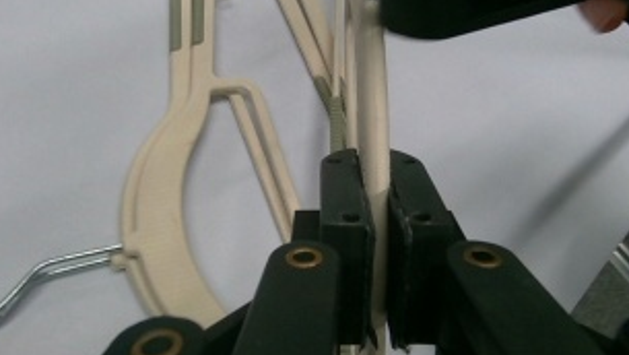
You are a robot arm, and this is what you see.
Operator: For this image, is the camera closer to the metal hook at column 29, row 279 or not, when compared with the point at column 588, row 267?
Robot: Yes
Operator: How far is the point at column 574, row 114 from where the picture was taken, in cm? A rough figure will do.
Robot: The estimated depth of the point at column 574, row 114 from the camera is 32 centimeters.
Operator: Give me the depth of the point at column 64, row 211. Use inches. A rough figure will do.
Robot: The point at column 64, row 211 appears at a camera distance of 7 inches.
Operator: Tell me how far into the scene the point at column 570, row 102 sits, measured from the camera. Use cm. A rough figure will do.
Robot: Measured from the camera, the point at column 570, row 102 is 33 centimeters away.
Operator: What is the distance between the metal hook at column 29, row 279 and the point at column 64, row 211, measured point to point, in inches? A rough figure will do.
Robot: Going straight from the metal hook at column 29, row 279 to the point at column 64, row 211 covers 1 inch.
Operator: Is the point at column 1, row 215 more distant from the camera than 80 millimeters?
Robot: Yes
